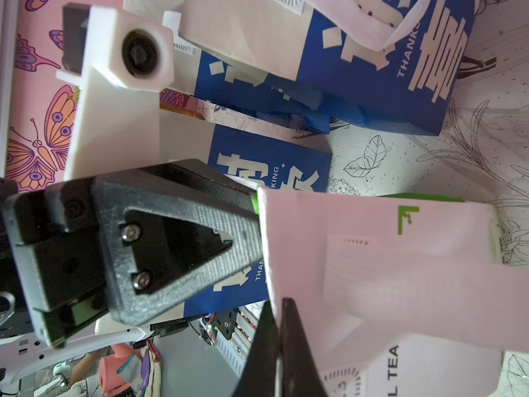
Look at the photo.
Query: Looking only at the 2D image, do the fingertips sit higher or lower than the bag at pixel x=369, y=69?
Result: lower
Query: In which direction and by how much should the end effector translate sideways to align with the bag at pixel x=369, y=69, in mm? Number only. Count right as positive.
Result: +69
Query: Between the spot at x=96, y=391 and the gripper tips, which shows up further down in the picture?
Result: the spot at x=96, y=391
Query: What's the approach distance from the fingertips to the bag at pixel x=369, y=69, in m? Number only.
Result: 0.140
